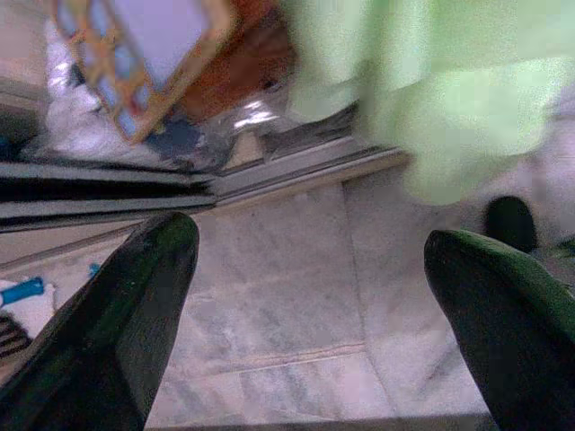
In this image, the depth of the spot at pixel 301,268 is roughly 76.3 cm.
Measured in 3D, the distance from the spot at pixel 431,400 to the spot at pixel 301,268 is 35.2 cm.
From the camera's viewpoint, the closer of the spot at pixel 25,48 and the spot at pixel 449,293 is the spot at pixel 449,293.
In camera coordinates, the spot at pixel 431,400 has a depth of 69.6 cm.
The segment joining the spot at pixel 449,293 and the spot at pixel 106,322 has a length of 7.7 cm.
